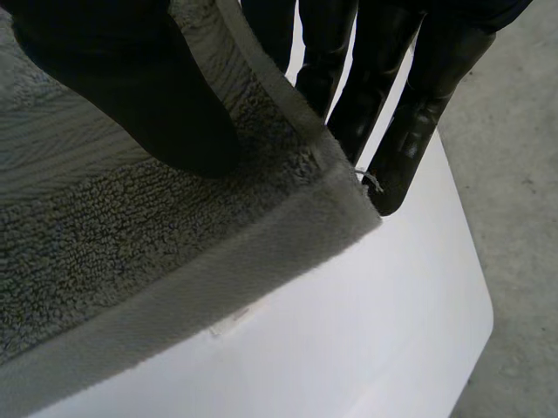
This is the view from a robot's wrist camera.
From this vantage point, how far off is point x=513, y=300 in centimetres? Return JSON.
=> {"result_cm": 61.2}
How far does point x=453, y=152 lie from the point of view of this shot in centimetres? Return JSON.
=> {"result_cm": 62.1}
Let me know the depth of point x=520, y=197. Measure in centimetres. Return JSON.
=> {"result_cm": 56.8}
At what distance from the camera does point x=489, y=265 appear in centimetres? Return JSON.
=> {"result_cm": 62.4}
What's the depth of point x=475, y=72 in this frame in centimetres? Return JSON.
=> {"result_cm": 57.1}
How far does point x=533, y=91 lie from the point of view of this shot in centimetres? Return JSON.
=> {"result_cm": 52.6}
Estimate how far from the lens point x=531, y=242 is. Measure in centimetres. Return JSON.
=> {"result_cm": 57.2}
